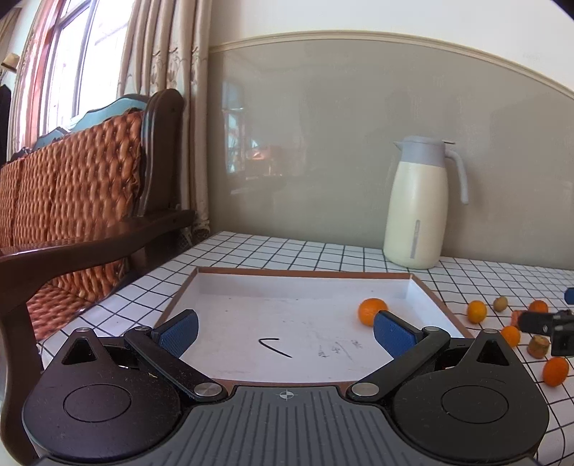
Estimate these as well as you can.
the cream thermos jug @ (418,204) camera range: 48.4 centimetres.
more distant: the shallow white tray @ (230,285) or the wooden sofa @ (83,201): The wooden sofa.
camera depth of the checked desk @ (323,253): 59.8 centimetres.
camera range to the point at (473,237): 58.9 centimetres.
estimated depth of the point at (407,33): 48.5 centimetres.
